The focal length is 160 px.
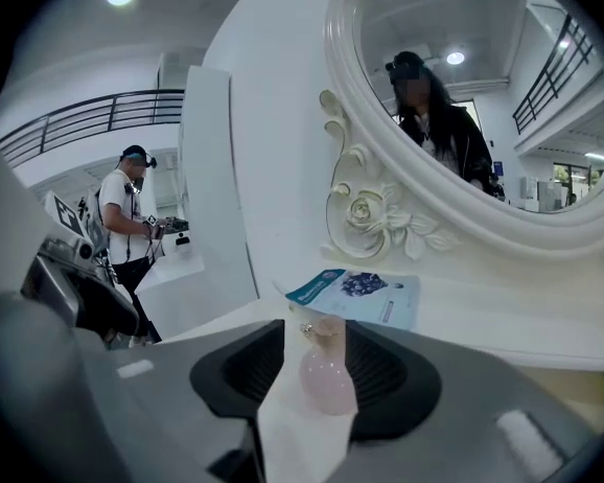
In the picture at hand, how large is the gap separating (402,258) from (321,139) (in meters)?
0.297

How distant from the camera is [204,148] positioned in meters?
0.669

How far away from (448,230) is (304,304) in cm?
20.3

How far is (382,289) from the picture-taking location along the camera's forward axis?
178mm

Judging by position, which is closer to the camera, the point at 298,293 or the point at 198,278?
the point at 298,293

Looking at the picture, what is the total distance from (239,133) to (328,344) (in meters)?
0.889

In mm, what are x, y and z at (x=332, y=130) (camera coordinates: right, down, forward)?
(51, -194, 237)

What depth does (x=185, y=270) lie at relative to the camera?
75.0 centimetres

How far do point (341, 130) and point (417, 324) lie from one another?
290mm

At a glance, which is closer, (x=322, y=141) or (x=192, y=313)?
(x=322, y=141)

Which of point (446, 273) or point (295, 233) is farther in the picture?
point (295, 233)

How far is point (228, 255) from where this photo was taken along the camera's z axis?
2.630 ft

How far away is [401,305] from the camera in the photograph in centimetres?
13.8

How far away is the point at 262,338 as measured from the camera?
7.8cm

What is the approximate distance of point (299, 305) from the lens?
185 mm

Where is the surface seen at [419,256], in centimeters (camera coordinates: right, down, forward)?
(16.4, 2.1, 18.7)

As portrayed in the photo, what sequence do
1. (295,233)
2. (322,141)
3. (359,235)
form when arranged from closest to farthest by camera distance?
(359,235)
(322,141)
(295,233)

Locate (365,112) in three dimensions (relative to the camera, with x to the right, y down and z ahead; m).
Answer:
(0.089, -0.188, 0.180)

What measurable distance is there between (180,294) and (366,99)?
3.173 feet

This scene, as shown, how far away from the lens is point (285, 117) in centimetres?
38.9

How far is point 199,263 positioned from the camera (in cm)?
82.3

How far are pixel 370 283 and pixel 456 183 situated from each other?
16.5cm

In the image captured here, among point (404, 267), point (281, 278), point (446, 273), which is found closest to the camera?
point (446, 273)
